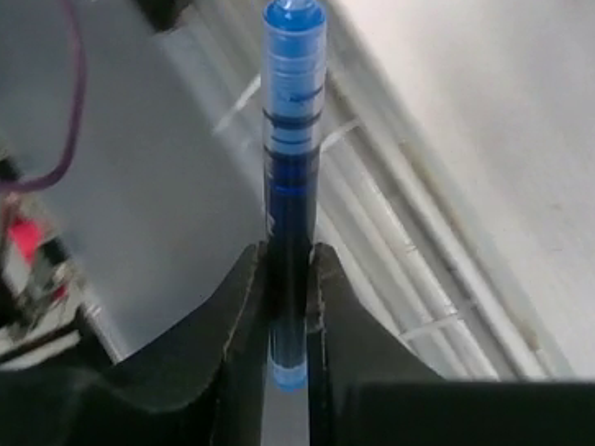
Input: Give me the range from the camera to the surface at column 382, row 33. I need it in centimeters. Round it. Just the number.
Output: 25
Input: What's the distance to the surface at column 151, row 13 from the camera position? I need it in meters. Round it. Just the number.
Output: 0.37
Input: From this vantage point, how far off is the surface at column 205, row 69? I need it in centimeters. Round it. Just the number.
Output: 36
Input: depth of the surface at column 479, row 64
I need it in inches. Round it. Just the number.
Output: 9
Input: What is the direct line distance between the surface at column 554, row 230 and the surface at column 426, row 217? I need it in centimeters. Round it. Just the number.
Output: 7
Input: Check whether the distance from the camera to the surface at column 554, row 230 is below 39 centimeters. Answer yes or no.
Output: yes
